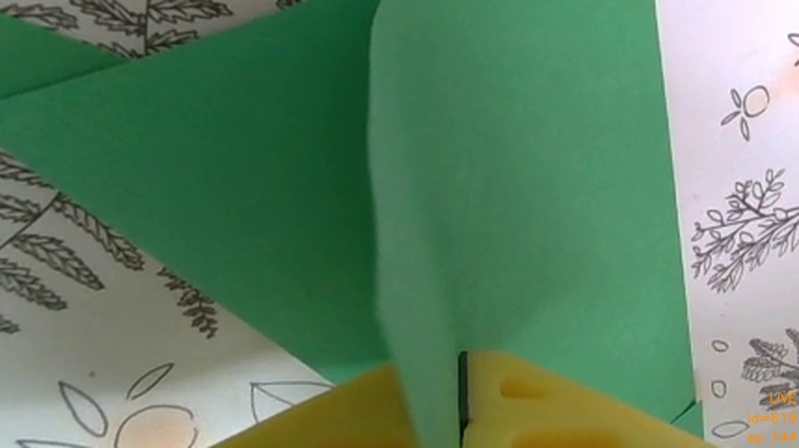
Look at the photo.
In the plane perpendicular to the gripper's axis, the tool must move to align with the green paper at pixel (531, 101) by 1.0 cm right and 3.0 cm up.
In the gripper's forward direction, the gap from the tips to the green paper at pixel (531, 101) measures 2.3 cm.
